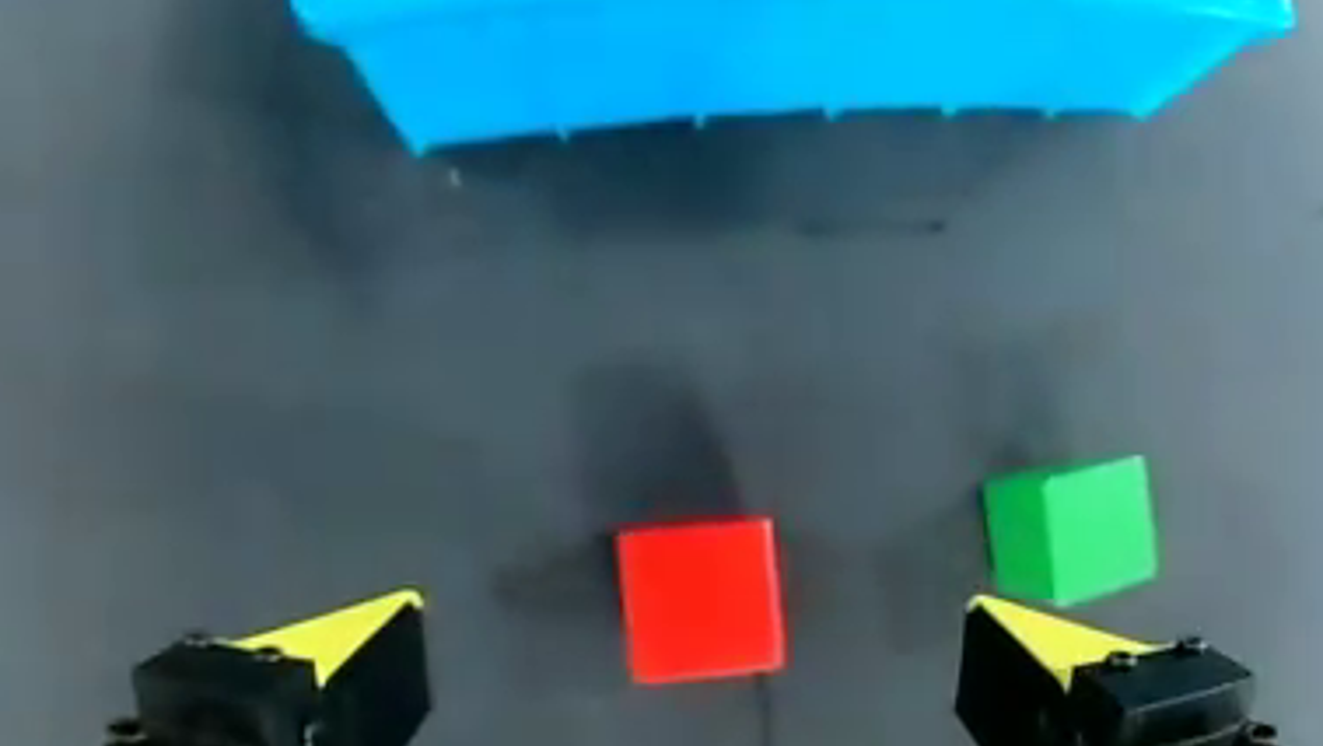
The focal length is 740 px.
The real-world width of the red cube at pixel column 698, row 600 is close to 32 mm.
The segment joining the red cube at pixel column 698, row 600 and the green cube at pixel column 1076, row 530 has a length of 83 mm.
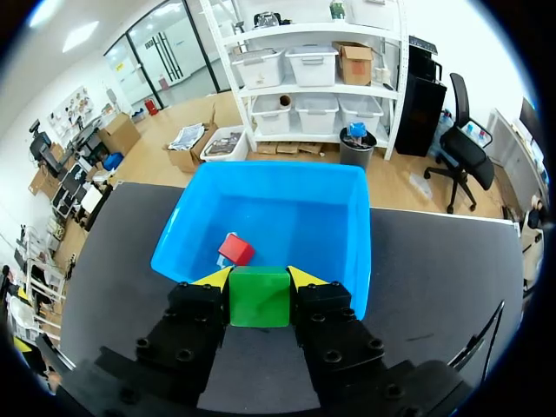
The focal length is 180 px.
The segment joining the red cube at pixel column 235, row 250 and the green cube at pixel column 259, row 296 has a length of 123 mm.
